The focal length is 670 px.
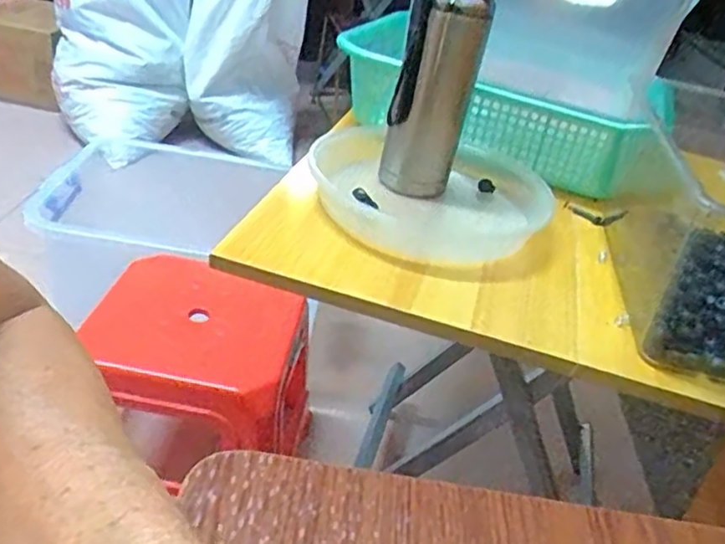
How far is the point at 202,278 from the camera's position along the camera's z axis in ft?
2.903

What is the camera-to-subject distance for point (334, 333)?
130.1cm

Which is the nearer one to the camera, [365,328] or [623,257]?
[623,257]

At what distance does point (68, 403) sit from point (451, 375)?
0.900m

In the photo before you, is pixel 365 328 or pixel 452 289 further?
pixel 365 328

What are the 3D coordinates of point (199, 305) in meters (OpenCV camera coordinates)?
(-0.211, 0.044, 0.870)

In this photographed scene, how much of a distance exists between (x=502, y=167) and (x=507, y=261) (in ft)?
0.597

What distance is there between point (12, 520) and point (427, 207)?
0.510 m

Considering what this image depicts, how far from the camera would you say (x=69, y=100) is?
1869 mm

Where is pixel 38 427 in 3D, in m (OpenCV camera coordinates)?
(-0.116, 0.056, 0.242)

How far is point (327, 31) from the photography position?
2.509 meters

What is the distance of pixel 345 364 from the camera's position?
125.1 centimetres

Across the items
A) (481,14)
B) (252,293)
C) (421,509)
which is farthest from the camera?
(252,293)

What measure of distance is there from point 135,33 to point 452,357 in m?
1.364

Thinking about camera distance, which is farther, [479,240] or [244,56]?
[244,56]

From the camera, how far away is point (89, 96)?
186.2 centimetres

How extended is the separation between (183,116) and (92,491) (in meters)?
1.837

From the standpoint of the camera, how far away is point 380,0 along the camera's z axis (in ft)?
8.969

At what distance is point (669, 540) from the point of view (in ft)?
1.081

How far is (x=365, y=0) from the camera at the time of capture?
2.755m

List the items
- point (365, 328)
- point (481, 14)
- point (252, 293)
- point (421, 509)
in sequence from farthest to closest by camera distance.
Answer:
point (365, 328) → point (252, 293) → point (481, 14) → point (421, 509)

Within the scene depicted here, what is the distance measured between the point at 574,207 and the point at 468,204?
0.414ft

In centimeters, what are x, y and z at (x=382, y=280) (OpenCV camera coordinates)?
(1.7, 0.7, 55.5)
